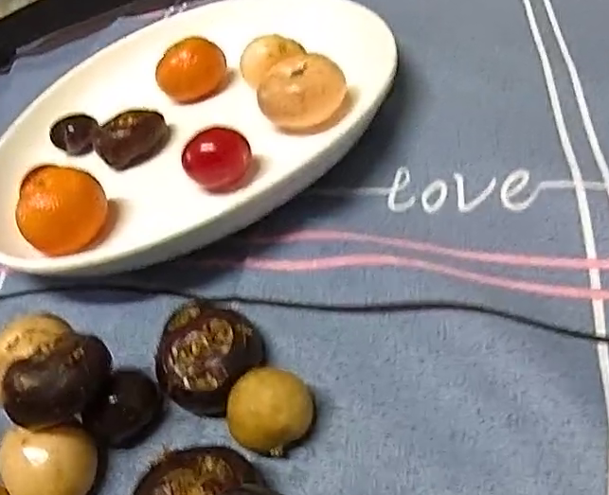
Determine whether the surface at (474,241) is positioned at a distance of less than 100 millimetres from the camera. no
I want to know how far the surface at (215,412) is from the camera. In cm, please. Seen from the camera, the surface at (215,412) lies at a depth of 19.8 centimetres.
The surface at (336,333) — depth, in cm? From the lens, the surface at (336,333) is about 21.1 centimetres away.
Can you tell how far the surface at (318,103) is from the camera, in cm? The surface at (318,103) has a depth from the camera of 28.1 centimetres.
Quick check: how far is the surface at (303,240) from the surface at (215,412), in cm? The distance from the surface at (303,240) to the surface at (215,412) is 8.5 centimetres.
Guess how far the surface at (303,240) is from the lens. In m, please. From where the picture was taken, the surface at (303,240) is about 0.248 metres away.
